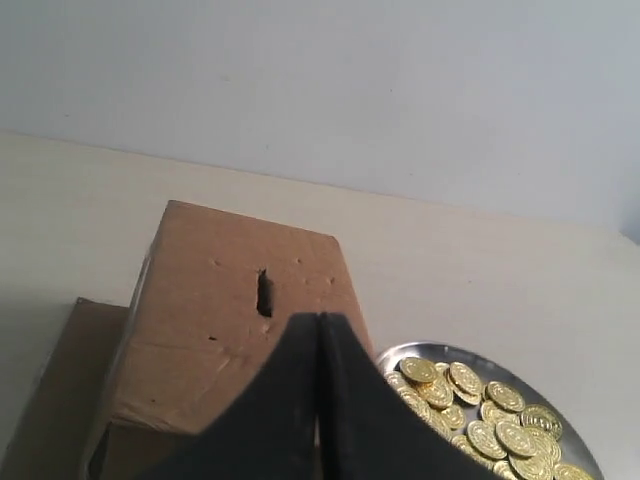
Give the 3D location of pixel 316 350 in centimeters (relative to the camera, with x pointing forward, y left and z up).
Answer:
(9.5, 0.0, -2.6)

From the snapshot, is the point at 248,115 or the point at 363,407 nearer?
the point at 363,407

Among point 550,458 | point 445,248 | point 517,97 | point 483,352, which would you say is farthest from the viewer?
point 517,97

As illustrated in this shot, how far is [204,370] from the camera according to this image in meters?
0.233

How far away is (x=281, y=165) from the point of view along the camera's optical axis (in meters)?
0.720

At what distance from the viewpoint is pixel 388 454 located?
0.063 meters

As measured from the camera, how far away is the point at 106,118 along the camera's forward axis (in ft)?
2.029

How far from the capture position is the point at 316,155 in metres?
0.727

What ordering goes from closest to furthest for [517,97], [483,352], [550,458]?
1. [550,458]
2. [483,352]
3. [517,97]

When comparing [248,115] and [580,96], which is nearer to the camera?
[248,115]

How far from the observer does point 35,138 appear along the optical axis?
1.977 ft

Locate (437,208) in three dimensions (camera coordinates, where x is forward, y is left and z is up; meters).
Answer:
(0.826, -0.200, 0.016)

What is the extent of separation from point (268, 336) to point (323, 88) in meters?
0.474

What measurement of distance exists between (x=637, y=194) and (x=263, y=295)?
3.092 feet

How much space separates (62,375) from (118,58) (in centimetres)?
39.4

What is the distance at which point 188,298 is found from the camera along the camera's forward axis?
0.273m

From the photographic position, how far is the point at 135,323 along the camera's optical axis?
0.246 m

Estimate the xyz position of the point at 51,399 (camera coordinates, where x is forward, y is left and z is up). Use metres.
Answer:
(0.310, 0.166, -0.113)

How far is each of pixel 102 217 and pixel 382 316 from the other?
0.303 meters

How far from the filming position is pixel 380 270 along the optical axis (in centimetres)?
58.7

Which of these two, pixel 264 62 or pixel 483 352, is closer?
pixel 483 352

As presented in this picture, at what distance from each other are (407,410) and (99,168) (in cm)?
58.6

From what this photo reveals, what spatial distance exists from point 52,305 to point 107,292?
4.2 centimetres
